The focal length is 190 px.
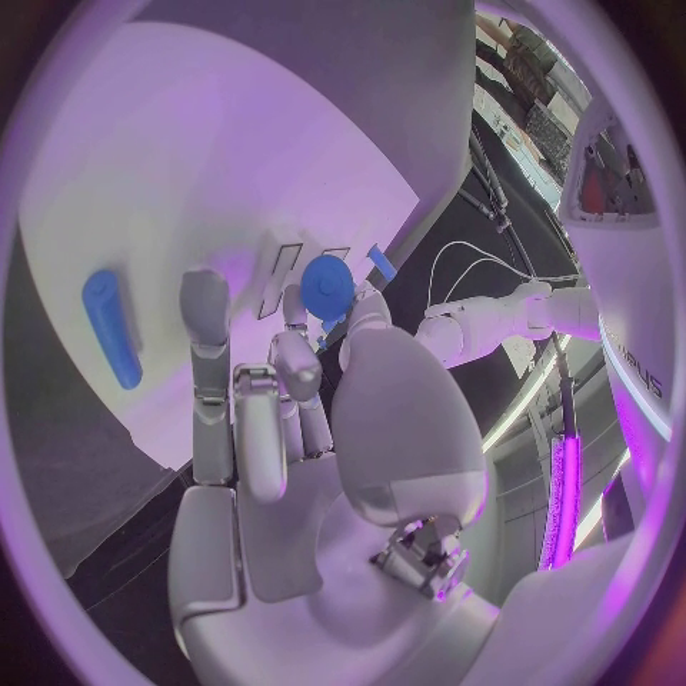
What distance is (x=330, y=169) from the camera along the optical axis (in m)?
0.098

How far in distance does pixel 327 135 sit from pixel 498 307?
17.51 inches

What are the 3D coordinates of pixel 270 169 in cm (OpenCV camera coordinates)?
(-3.0, -6.3, 7.1)

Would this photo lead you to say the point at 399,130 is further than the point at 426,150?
No

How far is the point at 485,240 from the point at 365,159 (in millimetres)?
695

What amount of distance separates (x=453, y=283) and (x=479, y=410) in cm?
67.3

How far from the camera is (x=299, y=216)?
0.110 meters

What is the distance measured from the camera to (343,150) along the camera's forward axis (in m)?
0.094

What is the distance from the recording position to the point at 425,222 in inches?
16.99

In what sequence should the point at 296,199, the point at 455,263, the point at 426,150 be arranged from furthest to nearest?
the point at 455,263
the point at 426,150
the point at 296,199

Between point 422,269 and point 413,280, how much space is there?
5.0 centimetres

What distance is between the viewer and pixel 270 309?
0.140 m

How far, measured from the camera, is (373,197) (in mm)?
159

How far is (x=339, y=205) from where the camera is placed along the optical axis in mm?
131

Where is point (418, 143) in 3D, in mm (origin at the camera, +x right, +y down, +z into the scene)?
(79, -154, 140)

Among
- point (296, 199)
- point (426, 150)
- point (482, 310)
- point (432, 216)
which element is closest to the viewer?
point (296, 199)

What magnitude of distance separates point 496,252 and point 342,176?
2.405 feet

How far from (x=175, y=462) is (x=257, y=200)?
299 millimetres

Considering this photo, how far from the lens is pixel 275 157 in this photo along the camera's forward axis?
0.225ft

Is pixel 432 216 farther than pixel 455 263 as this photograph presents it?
No

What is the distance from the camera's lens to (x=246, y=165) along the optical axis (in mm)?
61

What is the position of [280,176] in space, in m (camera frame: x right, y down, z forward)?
(-0.027, -0.065, 0.078)

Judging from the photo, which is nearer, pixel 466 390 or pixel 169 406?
pixel 169 406
